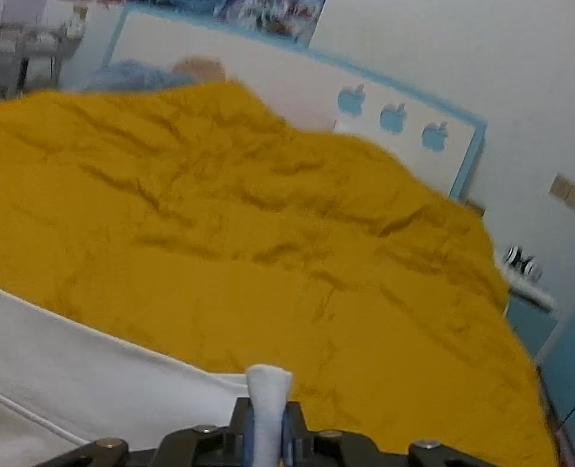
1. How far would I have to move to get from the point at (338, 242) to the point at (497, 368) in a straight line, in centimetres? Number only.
42.4
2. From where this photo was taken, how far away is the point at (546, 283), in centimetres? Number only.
169.7
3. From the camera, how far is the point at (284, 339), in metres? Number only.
0.557
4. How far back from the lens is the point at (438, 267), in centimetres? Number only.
104.1
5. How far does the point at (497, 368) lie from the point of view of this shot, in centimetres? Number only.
69.0
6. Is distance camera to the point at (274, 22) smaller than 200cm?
Yes
